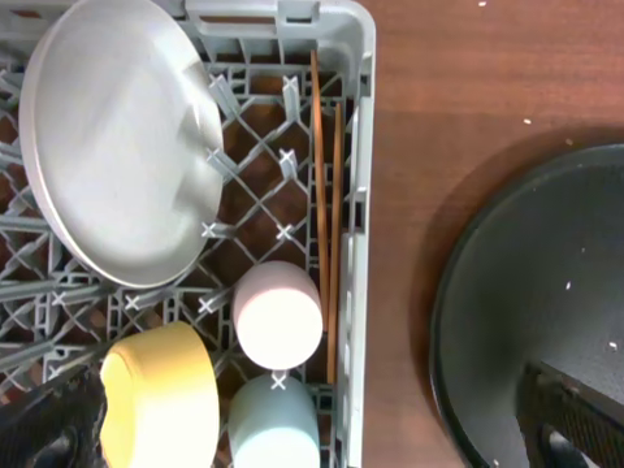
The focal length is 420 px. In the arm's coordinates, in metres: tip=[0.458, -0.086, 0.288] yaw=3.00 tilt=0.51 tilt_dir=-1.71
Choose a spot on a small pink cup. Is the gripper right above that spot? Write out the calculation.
Small pink cup: pixel (277, 312)
Where the gripper would land: (310, 301)
Error right in the image: about -0.022 m
Error up in the image: about -0.008 m
Image right, in the arm's axes = (cos(yaw), sin(yaw)) = (cos(3.00), sin(3.00)) = (-0.990, 0.141)
Image up, in the arm's axes = (-sin(yaw), cos(yaw)) = (-0.141, -0.990)
Move = error right * image right + error up * image up = -0.022 * (-0.990, 0.141) + (-0.008) * (-0.141, -0.990) = (0.023, 0.005) m
Target = tip + move = (0.458, -0.086) + (0.023, 0.005) = (0.481, -0.081) m
Distance to move = sqrt(0.023^2 + 0.005^2) = 0.024 m
Lined up (within 0.02 m)? 0.024 >= 0.02, so no
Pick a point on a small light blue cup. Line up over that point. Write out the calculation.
Small light blue cup: pixel (274, 423)
Where the gripper would land: (310, 301)
Error right in the image: about -0.023 m
Error up in the image: about -0.085 m
Image right, in the arm's axes = (cos(yaw), sin(yaw)) = (cos(3.00), sin(3.00)) = (-0.990, 0.141)
Image up, in the arm's axes = (-sin(yaw), cos(yaw)) = (-0.141, -0.990)
Move = error right * image right + error up * image up = -0.023 * (-0.990, 0.141) + (-0.085) * (-0.141, -0.990) = (0.035, 0.081) m
Target = tip + move = (0.458, -0.086) + (0.035, 0.081) = (0.493, -0.005) m
Distance to move = sqrt(0.035^2 + 0.081^2) = 0.088 m
Already lined up (within 0.02 m)? 0.088 >= 0.02, so no
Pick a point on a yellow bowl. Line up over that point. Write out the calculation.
Yellow bowl: pixel (163, 403)
Where the gripper would land: (310, 301)
Error right in the image: about -0.093 m
Error up in the image: about -0.067 m
Image right, in the arm's axes = (cos(yaw), sin(yaw)) = (cos(3.00), sin(3.00)) = (-0.990, 0.141)
Image up, in the arm's axes = (-sin(yaw), cos(yaw)) = (-0.141, -0.990)
Move = error right * image right + error up * image up = -0.093 * (-0.990, 0.141) + (-0.067) * (-0.141, -0.990) = (0.102, 0.053) m
Target = tip + move = (0.458, -0.086) + (0.102, 0.053) = (0.560, -0.033) m
Distance to move = sqrt(0.102^2 + 0.053^2) = 0.115 m
Already lined up (within 0.02 m)? 0.115 >= 0.02, so no
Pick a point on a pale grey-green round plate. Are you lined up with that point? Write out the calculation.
Pale grey-green round plate: pixel (118, 143)
Where the gripper would land: (310, 301)
Error right in the image: about -0.127 m
Error up in the image: about 0.102 m
Image right, in the arm's axes = (cos(yaw), sin(yaw)) = (cos(3.00), sin(3.00)) = (-0.990, 0.141)
Image up, in the arm's axes = (-sin(yaw), cos(yaw)) = (-0.141, -0.990)
Move = error right * image right + error up * image up = -0.127 * (-0.990, 0.141) + 0.102 * (-0.141, -0.990) = (0.111, -0.119) m
Target = tip + move = (0.458, -0.086) + (0.111, -0.119) = (0.569, -0.205) m
Distance to move = sqrt(0.111^2 + (-0.119)^2) = 0.163 m
Lined up (within 0.02 m)? 0.163 >= 0.02, so no
